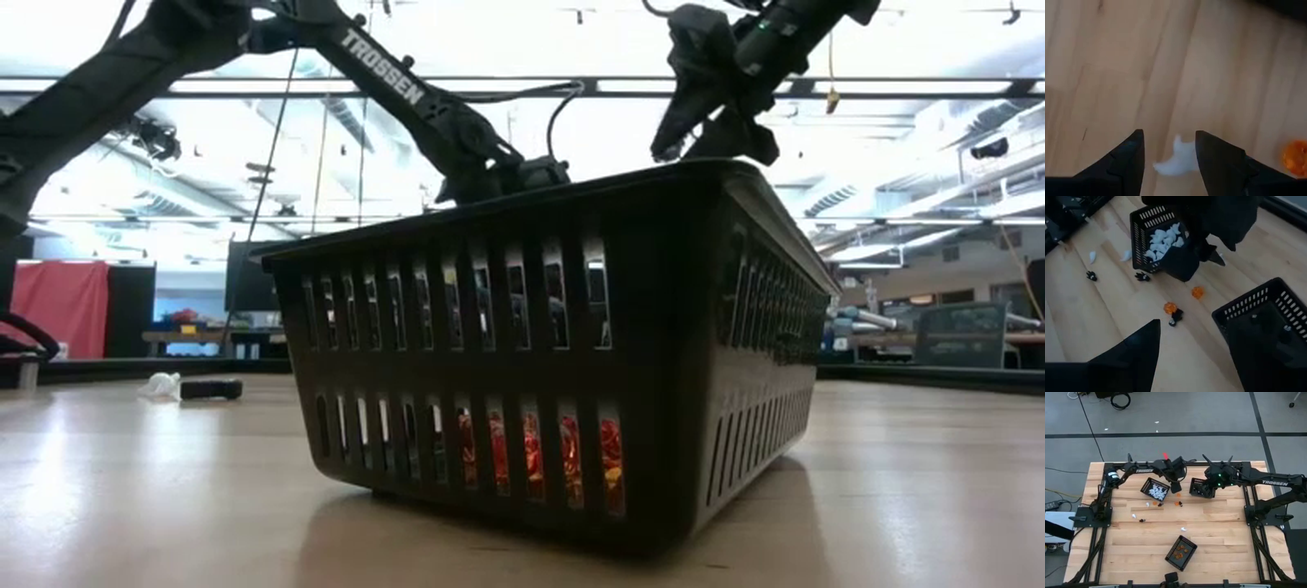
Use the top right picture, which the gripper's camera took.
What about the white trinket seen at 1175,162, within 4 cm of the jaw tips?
Yes
